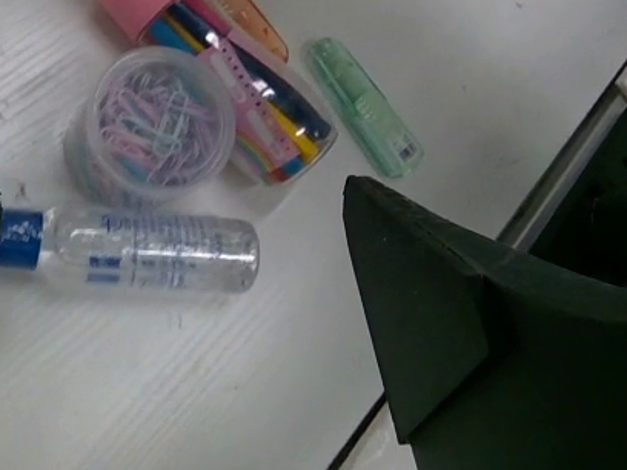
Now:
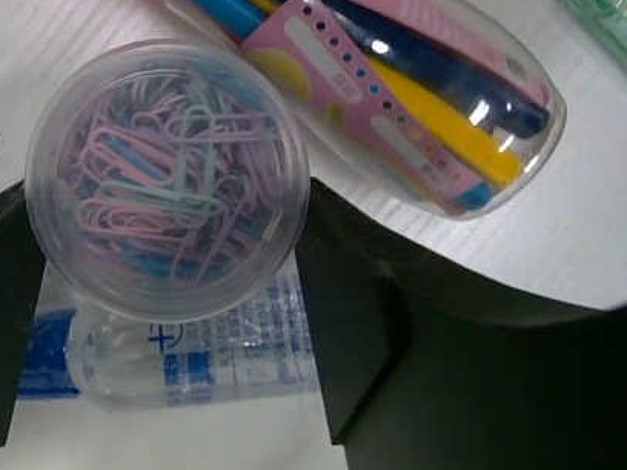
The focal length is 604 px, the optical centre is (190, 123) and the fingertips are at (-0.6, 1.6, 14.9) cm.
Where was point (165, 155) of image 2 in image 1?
[155, 115]
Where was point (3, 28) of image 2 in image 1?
[24, 38]
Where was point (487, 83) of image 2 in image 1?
[304, 106]
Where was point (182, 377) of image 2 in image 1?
[101, 266]
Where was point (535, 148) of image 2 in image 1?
[322, 145]
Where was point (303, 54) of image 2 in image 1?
[218, 73]
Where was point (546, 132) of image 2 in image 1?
[328, 140]
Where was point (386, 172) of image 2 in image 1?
[249, 150]
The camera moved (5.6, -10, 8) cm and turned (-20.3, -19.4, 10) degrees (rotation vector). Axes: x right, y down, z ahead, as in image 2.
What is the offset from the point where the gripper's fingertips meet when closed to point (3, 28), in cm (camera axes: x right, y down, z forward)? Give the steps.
In image 1: (24, 38)
Lens distortion: small
Without the rotation = (24, 38) rotated by (20.3, 19.4, -10) degrees = (194, -179)
Parallax in y = -179 - 28 = -207 px
Pixels from centre = -179 - 123 = -302 px
Depth = (focal length * move down - pixels from centre * move ahead) / parallax = (604 * (-10) - (-302) * 8) / (-207) = (-6040 - (-2416)) / (-207) = -3624 / (-207) = 17.5 cm
Right of the camera = (x - centre x) * depth / focal length = (3 - 190) * 17.5 / 604 = -5.4 cm
Down from the camera = (y - centre y) * depth / focal length = (28 - 123) * 17.5 / 604 = -2.8 cm
From the fingertips = (right, down, depth) - fingertips = (-5.4, -2.8, 17.5) - (-0.6, 1.6, 14.9) = (-4.8, -4.4, 2.6) cm
Between the fingers? no
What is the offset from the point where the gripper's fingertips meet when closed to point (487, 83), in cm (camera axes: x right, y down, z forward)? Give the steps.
In image 1: (304, 106)
Lens distortion: small
Without the rotation = (304, 106) rotated by (20.3, 19.4, -10) degrees = (536, -187)
Parallax in y = -187 - 83 = -270 px
Pixels from centre = -187 - 123 = -310 px
Depth = (focal length * move down - pixels from centre * move ahead) / parallax = (604 * (-10) - (-310) * 8) / (-270) = (-6040 - (-2480)) / (-270) = -3560 / (-270) = 13.2 cm
Right of the camera = (x - centre x) * depth / focal length = (487 - 190) * 13.2 / 604 = 6.5 cm
Down from the camera = (y - centre y) * depth / focal length = (83 - 123) * 13.2 / 604 = -0.9 cm
From the fingertips = (right, down, depth) - fingertips = (6.5, -0.9, 13.2) - (-0.6, 1.6, 14.9) = (7.1, -2.5, -1.7) cm
Between the fingers? no
